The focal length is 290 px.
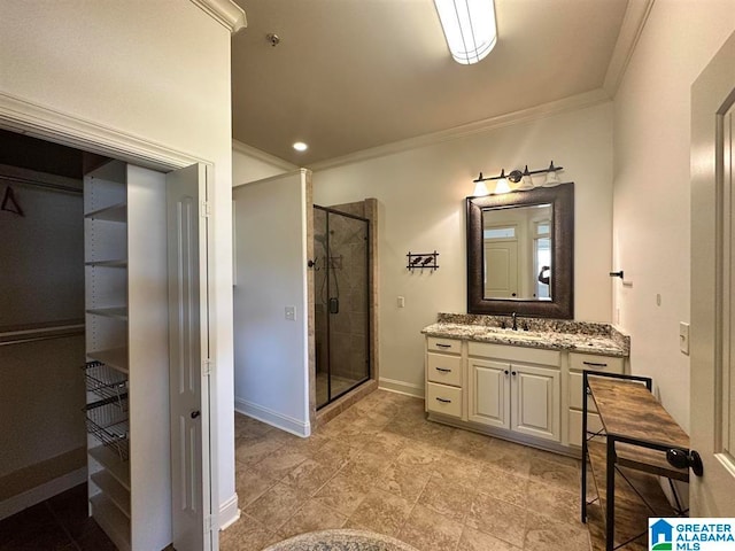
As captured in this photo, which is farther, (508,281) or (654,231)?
(508,281)

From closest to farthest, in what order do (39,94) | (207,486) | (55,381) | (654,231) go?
1. (39,94)
2. (207,486)
3. (654,231)
4. (55,381)

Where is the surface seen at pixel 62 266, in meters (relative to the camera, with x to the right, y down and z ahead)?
(-2.16, -0.06, 2.08)

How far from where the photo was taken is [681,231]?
1267 millimetres

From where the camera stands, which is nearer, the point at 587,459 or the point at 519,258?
the point at 587,459

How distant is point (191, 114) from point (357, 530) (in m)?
2.38

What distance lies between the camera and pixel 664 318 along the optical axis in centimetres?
144

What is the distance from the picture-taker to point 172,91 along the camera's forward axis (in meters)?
1.43

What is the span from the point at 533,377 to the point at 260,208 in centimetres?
279

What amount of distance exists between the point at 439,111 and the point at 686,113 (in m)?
1.89

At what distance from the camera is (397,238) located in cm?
352

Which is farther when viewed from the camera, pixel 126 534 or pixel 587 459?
pixel 587 459

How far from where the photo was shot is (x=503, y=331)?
2744 millimetres

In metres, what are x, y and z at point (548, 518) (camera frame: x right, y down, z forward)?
(1.04, 1.40, 1.69)

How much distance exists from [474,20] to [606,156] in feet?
5.57

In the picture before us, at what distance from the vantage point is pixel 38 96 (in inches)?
40.3

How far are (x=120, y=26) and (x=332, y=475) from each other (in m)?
2.71

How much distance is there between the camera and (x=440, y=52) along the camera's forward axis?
2.00 m

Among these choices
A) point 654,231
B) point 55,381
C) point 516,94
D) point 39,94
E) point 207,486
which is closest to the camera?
point 39,94

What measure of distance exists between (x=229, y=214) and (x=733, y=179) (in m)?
1.97

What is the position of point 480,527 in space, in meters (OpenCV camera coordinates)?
(0.63, 1.41, 1.64)

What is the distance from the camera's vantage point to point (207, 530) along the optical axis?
1333mm

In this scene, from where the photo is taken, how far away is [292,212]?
2568 mm
